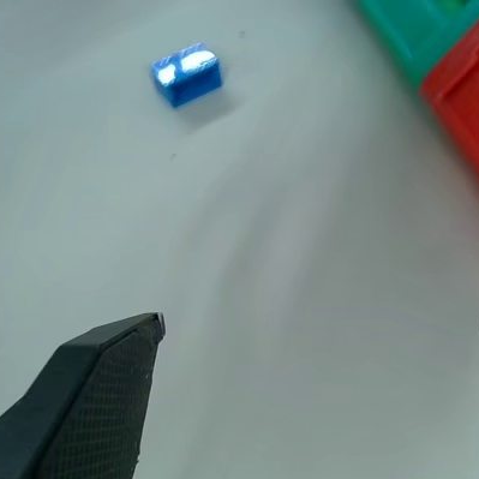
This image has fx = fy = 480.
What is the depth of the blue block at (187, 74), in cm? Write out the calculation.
True span ≈ 3.4 cm
Edge pixels: (158, 88), (218, 61)
Span in the image = sqrt((218 - 158)^2 + (88 - 61)^2) = 66 px
Depth = focal length * true span / span in the image = 480 * 3.4 / 66 = 24.7 cm
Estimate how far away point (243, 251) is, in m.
0.211
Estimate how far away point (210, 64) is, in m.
0.243
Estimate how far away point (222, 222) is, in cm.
21.9
